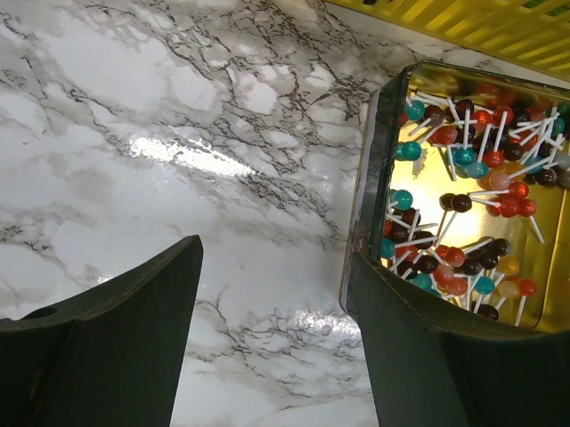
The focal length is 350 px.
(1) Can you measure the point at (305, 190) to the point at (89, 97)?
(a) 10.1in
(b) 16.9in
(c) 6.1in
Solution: (c)
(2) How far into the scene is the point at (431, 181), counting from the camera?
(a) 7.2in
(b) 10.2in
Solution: (b)
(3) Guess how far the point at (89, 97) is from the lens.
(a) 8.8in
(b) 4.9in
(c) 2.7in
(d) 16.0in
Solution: (a)
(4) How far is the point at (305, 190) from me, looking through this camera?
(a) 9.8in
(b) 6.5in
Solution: (a)
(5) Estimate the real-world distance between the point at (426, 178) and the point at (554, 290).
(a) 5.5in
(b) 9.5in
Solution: (a)
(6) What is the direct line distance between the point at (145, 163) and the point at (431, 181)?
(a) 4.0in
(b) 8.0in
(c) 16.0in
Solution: (b)
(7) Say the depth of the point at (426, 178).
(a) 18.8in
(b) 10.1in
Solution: (b)
